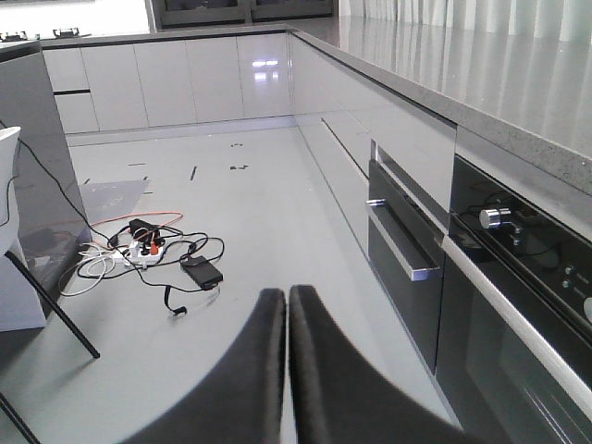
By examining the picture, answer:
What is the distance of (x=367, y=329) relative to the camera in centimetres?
150.5

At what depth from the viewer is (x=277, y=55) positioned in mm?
3634

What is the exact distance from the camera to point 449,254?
0.924m

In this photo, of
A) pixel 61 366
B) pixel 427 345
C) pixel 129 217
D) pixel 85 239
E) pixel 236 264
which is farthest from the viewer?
pixel 129 217

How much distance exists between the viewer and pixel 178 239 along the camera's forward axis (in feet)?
7.125

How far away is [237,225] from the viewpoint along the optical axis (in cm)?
227.2

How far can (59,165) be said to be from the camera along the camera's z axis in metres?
1.910

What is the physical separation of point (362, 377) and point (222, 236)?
211.8cm

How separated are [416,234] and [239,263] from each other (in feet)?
3.139

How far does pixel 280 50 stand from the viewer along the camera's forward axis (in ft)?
11.865

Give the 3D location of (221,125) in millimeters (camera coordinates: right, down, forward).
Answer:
(-537, -652, 3850)

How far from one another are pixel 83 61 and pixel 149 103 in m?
0.562

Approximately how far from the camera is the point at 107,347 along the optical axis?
1513 millimetres

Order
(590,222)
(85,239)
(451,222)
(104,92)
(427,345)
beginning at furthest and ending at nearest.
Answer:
(104,92), (85,239), (427,345), (451,222), (590,222)

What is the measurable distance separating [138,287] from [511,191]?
4.950ft

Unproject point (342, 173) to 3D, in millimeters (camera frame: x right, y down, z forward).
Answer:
(262, -133, 2081)

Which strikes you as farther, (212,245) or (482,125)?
(212,245)

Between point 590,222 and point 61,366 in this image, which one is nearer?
point 590,222

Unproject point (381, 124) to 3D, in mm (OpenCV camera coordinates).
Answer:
(275, -224, 1307)

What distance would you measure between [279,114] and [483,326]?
317.8cm

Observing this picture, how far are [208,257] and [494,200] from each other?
4.756ft

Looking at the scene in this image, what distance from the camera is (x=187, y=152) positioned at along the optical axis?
11.282 ft

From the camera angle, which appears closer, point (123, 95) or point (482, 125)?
point (482, 125)
